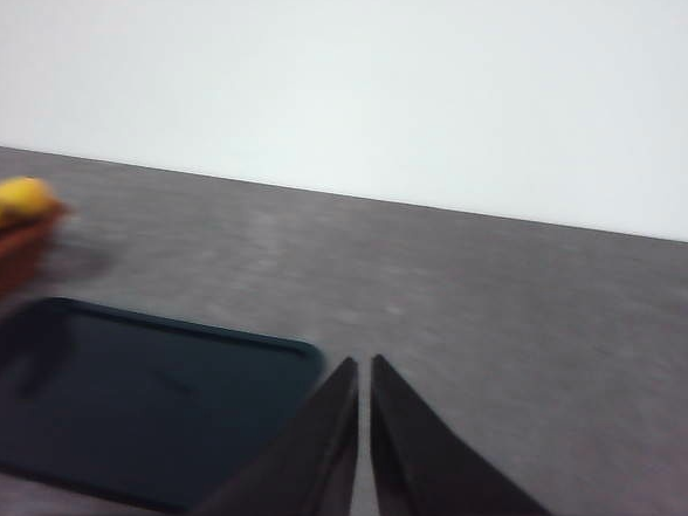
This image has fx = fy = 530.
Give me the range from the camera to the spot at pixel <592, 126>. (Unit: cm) 64.2 cm
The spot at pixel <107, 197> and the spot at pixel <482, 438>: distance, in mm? 572 mm
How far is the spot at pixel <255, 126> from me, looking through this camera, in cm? 74.7 cm
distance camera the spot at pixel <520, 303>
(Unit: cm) 52.7 cm
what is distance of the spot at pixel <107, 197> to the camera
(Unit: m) 0.709 m
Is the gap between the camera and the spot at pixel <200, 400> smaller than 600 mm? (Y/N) Y
